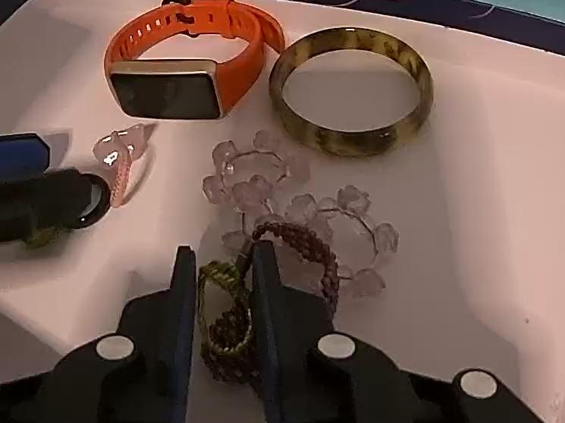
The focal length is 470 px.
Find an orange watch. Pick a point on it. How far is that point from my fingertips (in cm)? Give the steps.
Where the fingertips would meet: at (225, 273), depth ≈ 12.9 cm
Orange watch: at (149, 88), depth ≈ 17.0 cm
Forward = object depth - fingertip depth = 17.0 - 12.9 = 4.1 cm
Right of the fingertips ≈ -2.8 cm
Down from the fingertips ≈ -5.8 cm
Straight-line distance = √(forward² + right² + down²) = √(4.1² + (-2.8)² + (-5.8)²) = 7.6 cm
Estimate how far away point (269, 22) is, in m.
0.183
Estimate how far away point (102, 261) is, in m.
0.148
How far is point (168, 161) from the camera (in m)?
0.169
